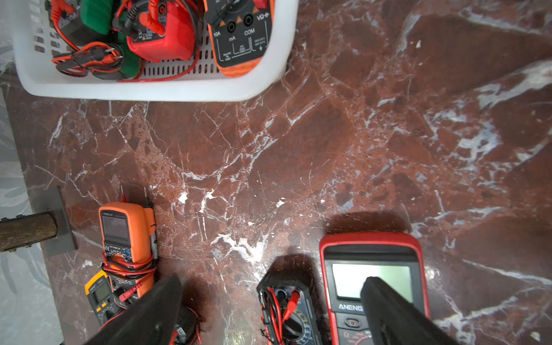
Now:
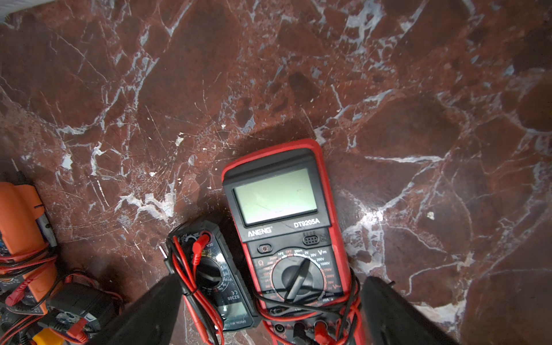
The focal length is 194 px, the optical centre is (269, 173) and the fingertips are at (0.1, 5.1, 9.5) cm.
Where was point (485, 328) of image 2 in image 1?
out of view
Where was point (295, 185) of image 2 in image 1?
[395, 278]
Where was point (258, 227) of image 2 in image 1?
[349, 303]
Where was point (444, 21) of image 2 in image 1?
out of view
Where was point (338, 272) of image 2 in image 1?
out of view
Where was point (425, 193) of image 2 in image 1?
[531, 312]
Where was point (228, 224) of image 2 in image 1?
[313, 285]
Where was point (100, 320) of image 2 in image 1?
[187, 335]
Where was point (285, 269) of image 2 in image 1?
out of view
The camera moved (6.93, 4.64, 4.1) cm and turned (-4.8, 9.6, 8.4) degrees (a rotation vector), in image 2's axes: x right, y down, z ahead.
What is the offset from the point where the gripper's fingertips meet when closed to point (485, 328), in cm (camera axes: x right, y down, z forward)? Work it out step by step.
In image 1: out of view, so can't triangulate
Depth by eye: about 18.1 cm
Right of the camera: about 20.3 cm
Down from the camera: about 13.5 cm
Offset = (right, down, depth) - fingertips = (20.3, 13.5, 18.1) - (0.1, 5.1, 9.5) = (20.2, 8.4, 8.6) cm
Between the fingers? no
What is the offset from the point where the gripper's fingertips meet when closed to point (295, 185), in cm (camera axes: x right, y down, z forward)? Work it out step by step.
In image 1: (395, 278)
Lens distortion: small
With the camera's turn undone = (395, 278) rotated by (4.8, -9.6, -8.4) degrees = (360, 235)
Disparity in x = 360 - 295 = 65 px
Pixels from centre = 360 - 269 = 91 px
Depth = (focal length * move right - pixels from centre * move ahead) / disparity = (194 * 6.93 - 91 * 4.1) / 65 = (1344.42 - 373.1) / 65 = 971.32 / 65 = 14.9 cm
Right of the camera: about 2.1 cm
Down from the camera: about 0.8 cm
Offset = (right, down, depth) - fingertips = (2.1, 0.8, 14.9) - (0.1, 5.1, 9.5) = (2.0, -4.3, 5.4) cm
Between the fingers? no
